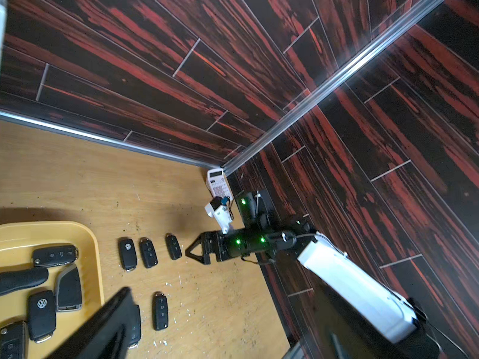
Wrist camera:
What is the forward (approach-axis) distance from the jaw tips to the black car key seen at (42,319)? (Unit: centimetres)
Looks like 13.3 centimetres.
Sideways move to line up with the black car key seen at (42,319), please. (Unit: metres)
About 0.287 metres left, I think.
